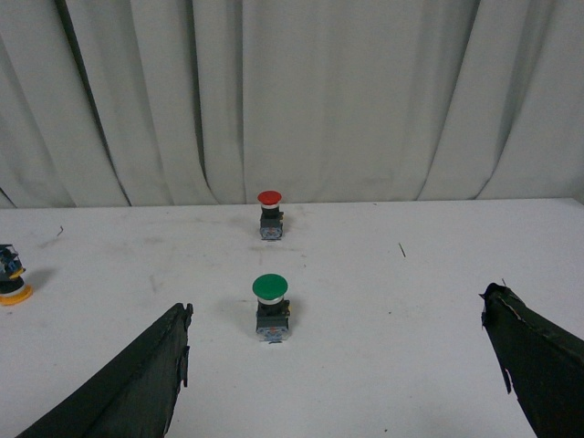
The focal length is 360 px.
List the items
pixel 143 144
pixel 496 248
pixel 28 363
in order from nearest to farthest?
1. pixel 28 363
2. pixel 496 248
3. pixel 143 144

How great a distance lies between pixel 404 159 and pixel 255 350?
0.433 m

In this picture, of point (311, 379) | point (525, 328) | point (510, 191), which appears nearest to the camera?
point (525, 328)

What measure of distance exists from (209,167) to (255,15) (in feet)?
0.864

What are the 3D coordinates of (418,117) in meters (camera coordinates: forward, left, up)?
(0.612, -0.212, 0.180)

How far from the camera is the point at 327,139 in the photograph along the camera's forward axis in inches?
24.80

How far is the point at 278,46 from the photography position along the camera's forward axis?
1.782 feet

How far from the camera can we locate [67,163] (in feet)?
2.158

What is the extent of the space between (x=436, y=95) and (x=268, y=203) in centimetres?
32.7

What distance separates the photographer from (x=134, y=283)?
0.523 m

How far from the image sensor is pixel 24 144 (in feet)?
2.130

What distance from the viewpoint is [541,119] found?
60.4 centimetres

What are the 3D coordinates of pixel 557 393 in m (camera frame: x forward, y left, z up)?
(0.077, -0.056, -0.036)

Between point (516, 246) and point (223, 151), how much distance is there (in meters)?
0.513

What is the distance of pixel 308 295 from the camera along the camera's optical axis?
1.611ft

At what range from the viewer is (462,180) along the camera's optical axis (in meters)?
0.679

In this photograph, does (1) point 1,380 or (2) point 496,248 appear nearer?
(1) point 1,380

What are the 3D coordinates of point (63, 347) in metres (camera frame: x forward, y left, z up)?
(0.427, 0.272, -0.147)

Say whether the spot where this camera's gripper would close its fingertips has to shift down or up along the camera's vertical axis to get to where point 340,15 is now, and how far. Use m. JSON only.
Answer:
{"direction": "up", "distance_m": 0.323}

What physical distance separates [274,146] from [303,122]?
2.60 inches

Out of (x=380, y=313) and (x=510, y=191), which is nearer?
(x=380, y=313)

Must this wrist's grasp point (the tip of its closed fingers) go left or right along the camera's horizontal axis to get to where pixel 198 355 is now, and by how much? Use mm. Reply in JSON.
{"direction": "left", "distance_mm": 115}

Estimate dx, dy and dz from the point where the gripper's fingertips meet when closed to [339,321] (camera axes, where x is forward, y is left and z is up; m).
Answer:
(0.349, -0.051, -0.099)

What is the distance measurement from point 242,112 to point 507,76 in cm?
42.5

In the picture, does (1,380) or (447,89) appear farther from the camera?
(447,89)

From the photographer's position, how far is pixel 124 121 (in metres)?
0.611

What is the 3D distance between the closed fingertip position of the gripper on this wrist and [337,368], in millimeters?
322
